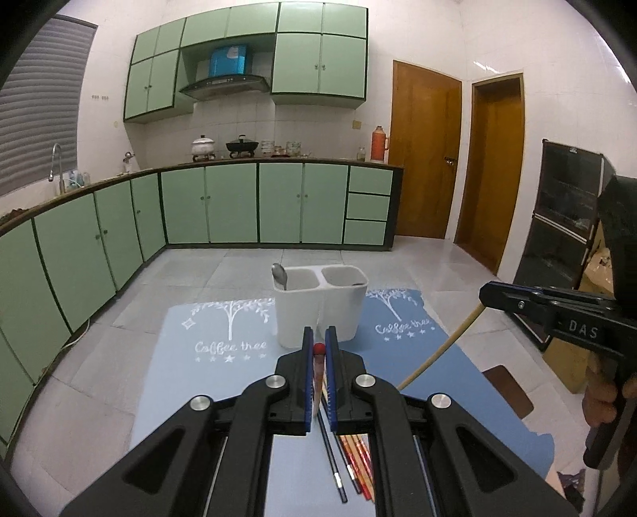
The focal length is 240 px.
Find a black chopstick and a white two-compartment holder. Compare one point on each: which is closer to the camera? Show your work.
Black chopstick: at (323, 433), depth ~ 26.5 cm
White two-compartment holder: at (321, 297), depth ~ 37.2 cm
Depths: 26.5 < 37.2
Answer: black chopstick
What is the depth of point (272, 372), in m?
0.359
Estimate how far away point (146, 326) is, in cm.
109.0
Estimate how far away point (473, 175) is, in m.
2.246
